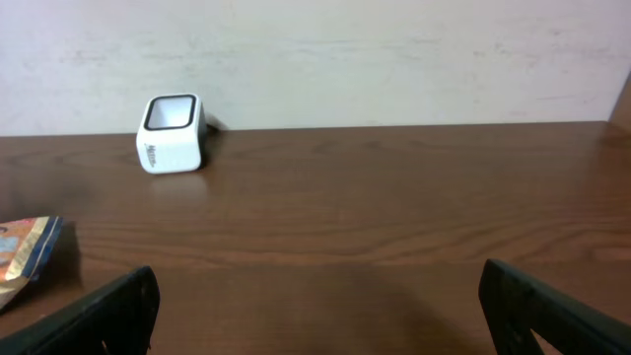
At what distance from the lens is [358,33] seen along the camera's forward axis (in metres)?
0.51

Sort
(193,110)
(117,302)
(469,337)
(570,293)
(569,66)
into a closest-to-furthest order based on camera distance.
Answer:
1. (117,302)
2. (469,337)
3. (570,293)
4. (193,110)
5. (569,66)

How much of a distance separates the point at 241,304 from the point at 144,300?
0.21 meters

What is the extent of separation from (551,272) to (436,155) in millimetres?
234

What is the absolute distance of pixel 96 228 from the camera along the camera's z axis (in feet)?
1.21

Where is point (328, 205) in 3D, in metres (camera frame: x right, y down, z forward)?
(0.020, 0.036, 0.391)

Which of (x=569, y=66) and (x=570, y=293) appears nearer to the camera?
(x=570, y=293)

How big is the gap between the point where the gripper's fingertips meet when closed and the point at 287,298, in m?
0.20

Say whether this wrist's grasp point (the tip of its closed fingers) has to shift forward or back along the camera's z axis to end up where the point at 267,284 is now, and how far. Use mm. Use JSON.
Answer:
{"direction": "forward", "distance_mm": 198}

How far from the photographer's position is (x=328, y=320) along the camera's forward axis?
25.9 cm

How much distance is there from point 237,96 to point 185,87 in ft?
0.29

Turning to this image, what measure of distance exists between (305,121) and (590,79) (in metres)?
0.49

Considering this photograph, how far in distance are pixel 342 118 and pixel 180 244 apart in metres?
0.35

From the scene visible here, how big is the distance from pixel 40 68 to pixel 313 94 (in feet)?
1.53

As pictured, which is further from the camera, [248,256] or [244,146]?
[244,146]

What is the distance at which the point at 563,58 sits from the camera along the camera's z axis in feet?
1.71

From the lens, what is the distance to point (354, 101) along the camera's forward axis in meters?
0.56

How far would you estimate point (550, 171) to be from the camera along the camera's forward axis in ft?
1.44

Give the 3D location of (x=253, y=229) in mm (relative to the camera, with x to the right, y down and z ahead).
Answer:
(-66, 60, 359)

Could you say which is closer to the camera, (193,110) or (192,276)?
(192,276)

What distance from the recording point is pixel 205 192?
425mm

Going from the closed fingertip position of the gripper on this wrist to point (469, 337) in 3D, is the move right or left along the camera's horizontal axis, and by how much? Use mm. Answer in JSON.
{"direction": "right", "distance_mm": 120}

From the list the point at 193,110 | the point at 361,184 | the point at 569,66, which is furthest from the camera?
the point at 569,66

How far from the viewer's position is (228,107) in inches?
22.52

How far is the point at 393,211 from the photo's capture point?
0.38 m

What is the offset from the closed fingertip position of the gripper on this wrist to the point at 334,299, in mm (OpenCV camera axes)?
(19, 72, 182)

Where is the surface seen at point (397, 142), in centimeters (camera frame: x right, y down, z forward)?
(14.1, -5.5, 52.9)
